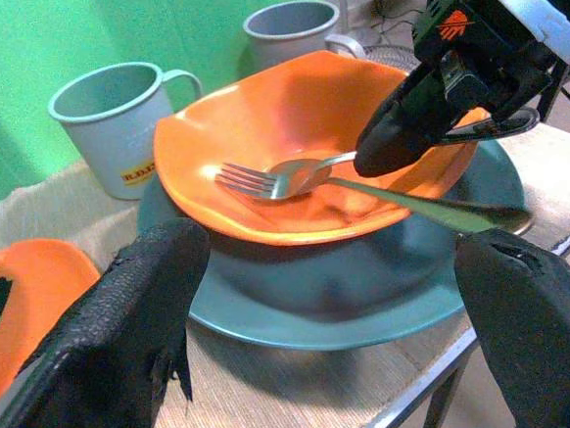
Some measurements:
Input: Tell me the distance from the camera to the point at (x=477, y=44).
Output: 14.8 cm
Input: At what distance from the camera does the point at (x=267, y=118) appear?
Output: 30.9 cm
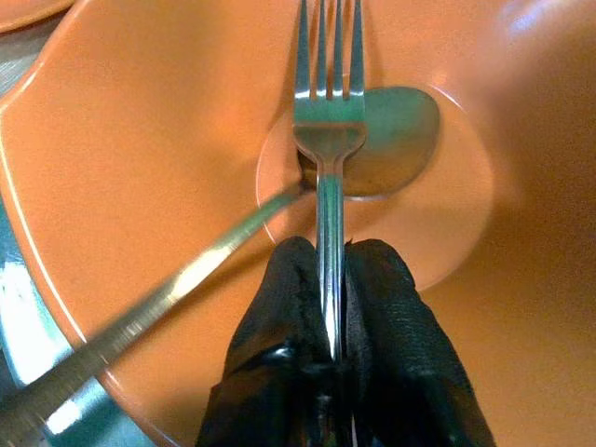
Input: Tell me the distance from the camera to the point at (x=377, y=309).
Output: 6.7 cm
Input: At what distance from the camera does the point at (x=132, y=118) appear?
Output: 11.9 cm
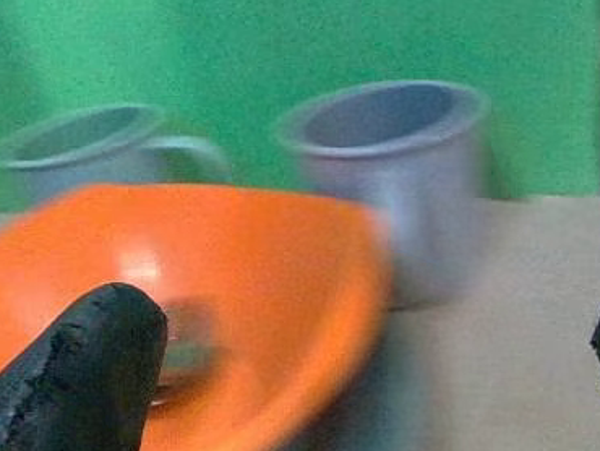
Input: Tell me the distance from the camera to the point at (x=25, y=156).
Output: 37.1 cm
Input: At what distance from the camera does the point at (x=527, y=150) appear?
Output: 33.6 cm
